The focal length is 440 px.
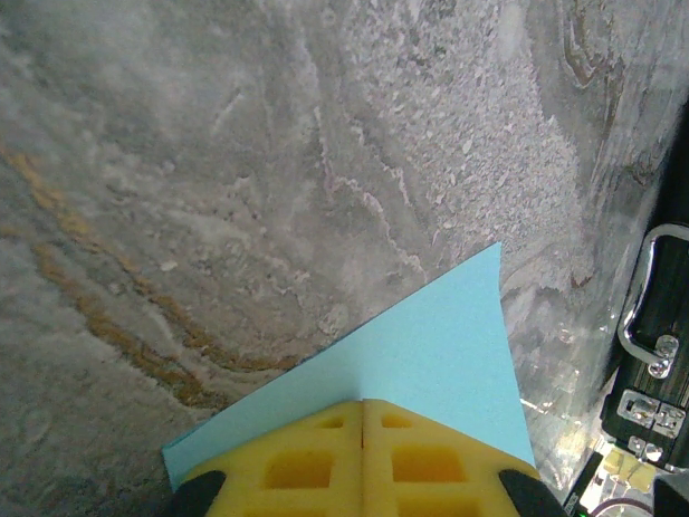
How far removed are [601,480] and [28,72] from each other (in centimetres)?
62.8

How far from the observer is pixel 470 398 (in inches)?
5.44

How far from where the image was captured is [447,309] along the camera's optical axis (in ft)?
0.362

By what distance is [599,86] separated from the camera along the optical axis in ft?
0.485

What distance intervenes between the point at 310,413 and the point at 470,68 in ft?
0.246

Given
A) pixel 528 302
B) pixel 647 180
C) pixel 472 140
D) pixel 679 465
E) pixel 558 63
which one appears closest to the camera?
pixel 472 140

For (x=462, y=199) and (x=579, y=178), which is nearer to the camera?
(x=462, y=199)

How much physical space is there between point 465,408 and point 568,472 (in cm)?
31.1

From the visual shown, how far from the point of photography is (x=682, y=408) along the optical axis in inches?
12.37

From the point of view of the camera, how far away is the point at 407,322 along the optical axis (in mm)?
98

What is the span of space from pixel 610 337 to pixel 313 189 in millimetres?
333

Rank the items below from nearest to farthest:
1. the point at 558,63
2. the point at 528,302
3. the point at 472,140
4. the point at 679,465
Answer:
the point at 472,140, the point at 558,63, the point at 528,302, the point at 679,465

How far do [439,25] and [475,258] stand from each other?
5.9 centimetres

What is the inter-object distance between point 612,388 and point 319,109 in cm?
38.6

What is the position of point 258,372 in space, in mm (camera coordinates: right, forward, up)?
(-14, 70, -18)

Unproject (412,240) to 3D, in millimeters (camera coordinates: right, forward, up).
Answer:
(14, 91, 4)

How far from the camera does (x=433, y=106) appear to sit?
0.083 m

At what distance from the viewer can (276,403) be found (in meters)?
0.074

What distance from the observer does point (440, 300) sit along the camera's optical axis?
0.106 meters

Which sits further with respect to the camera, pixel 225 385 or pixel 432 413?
pixel 432 413

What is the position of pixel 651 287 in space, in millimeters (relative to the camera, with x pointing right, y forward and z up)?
(222, 309, -21)

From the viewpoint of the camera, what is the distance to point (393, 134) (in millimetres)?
77

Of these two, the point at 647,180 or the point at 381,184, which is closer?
the point at 381,184
